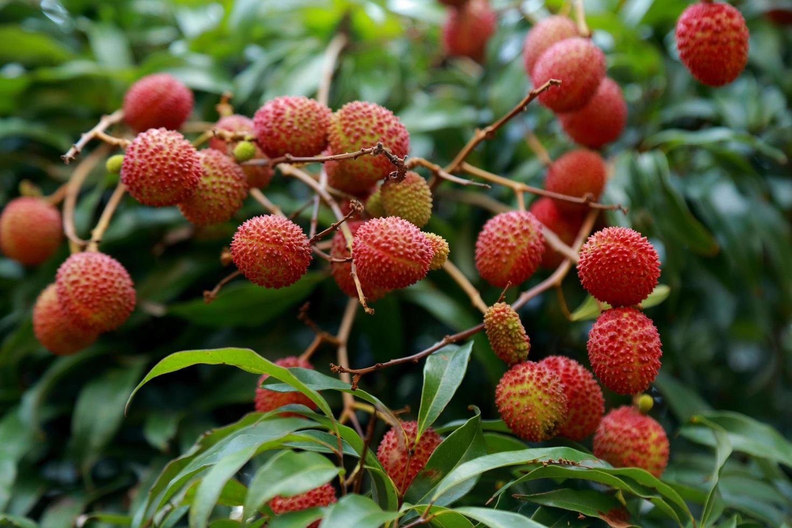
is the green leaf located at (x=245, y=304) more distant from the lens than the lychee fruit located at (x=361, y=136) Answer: Yes
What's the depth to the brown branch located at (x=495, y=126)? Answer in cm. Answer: 38.3
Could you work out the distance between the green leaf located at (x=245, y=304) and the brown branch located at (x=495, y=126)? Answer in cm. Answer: 14.8
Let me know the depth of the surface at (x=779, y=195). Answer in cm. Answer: 52.2
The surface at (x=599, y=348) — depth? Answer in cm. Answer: 34.8
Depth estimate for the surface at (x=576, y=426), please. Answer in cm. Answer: 37.0
